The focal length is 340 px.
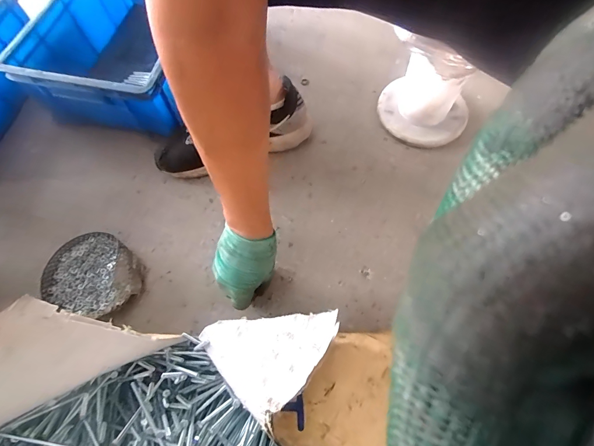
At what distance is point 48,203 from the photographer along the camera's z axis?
2.212 ft

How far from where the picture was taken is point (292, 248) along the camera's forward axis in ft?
1.917

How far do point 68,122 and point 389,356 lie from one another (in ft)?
2.430

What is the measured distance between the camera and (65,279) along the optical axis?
1.829 ft

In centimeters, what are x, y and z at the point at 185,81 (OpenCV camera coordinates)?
(-9.4, -11.9, 28.9)

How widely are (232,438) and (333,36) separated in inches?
32.00

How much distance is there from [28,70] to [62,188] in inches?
8.46

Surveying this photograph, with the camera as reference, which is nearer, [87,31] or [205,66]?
[205,66]

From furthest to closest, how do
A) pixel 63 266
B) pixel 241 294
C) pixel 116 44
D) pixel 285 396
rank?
pixel 116 44 > pixel 63 266 > pixel 241 294 > pixel 285 396

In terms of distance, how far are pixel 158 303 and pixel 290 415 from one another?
30.1 centimetres

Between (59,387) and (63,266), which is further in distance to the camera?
(63,266)

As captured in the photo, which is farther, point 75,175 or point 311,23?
point 311,23

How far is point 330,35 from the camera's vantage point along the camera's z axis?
80.3cm

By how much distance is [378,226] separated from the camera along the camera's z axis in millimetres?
598

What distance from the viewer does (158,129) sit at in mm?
684

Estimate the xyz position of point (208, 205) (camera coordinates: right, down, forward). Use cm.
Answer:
(-16.1, -3.1, 62.8)

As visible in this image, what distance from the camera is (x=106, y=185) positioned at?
0.659m

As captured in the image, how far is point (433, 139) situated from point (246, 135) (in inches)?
17.49

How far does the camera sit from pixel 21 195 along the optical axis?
668mm

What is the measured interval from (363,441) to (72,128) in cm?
76.2

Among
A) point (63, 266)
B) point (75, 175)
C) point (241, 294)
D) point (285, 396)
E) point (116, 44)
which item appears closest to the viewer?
point (285, 396)

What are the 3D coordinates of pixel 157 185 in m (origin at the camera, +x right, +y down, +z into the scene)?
(-0.266, -0.070, 0.653)
